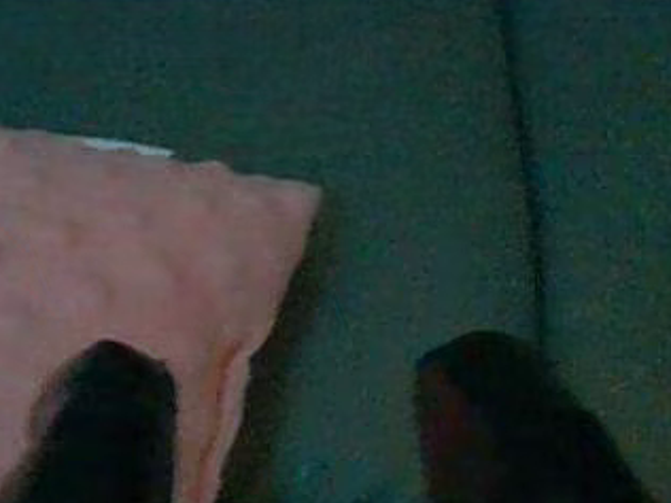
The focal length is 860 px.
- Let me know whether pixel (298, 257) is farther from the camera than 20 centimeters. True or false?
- True
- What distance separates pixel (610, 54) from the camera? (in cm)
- Its depth is about 36.0 centimeters.
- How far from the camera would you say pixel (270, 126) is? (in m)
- About 0.319 meters from the camera.
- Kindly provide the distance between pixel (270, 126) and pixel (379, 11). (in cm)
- Just about 8.7 centimeters.
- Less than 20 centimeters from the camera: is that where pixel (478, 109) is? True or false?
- False
